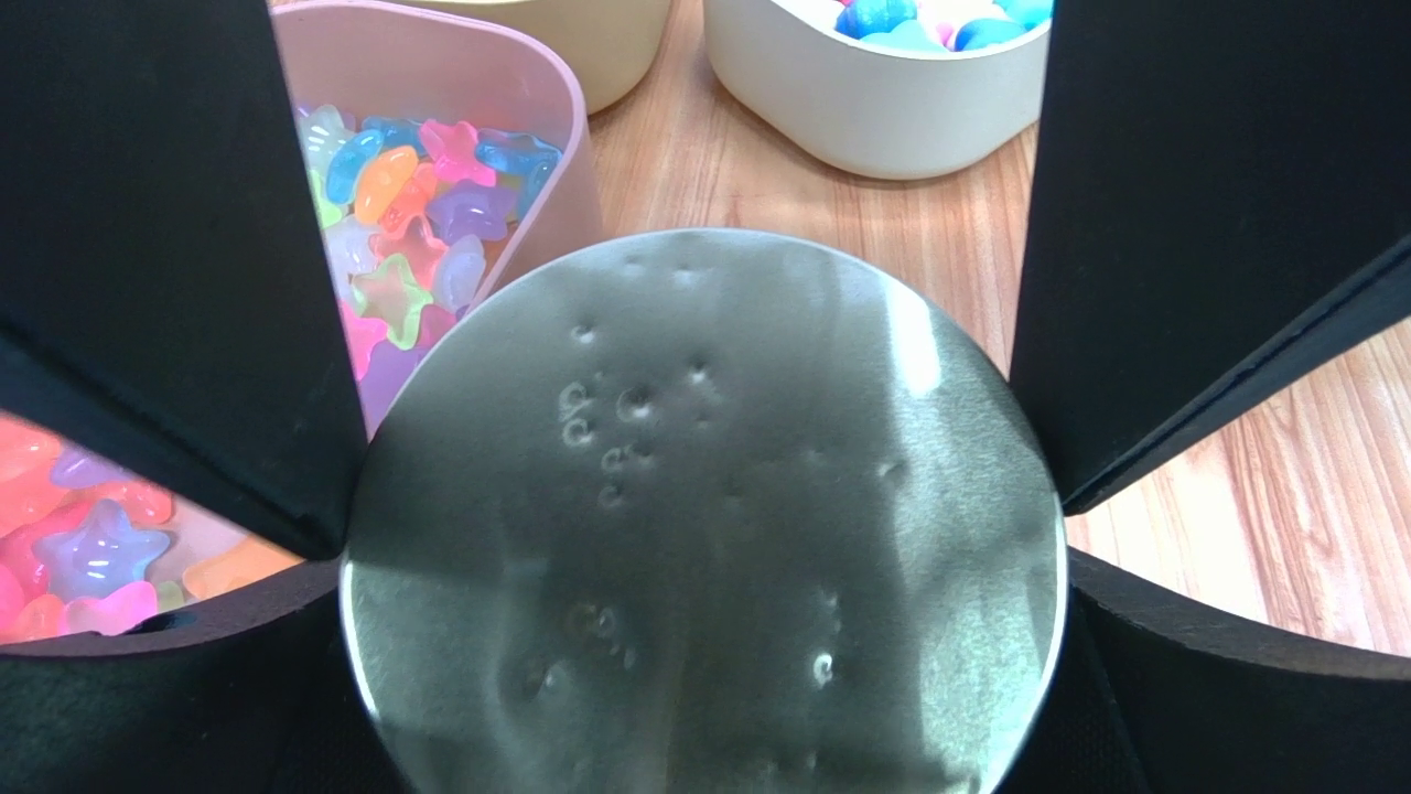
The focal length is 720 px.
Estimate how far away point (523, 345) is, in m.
0.084
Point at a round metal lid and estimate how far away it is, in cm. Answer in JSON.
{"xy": [703, 529], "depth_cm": 7.4}
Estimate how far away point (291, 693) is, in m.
0.074
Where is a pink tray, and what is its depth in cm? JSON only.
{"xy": [497, 83], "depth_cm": 17.7}
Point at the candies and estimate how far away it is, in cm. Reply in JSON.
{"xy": [407, 199], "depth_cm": 17.6}
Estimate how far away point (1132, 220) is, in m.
0.072
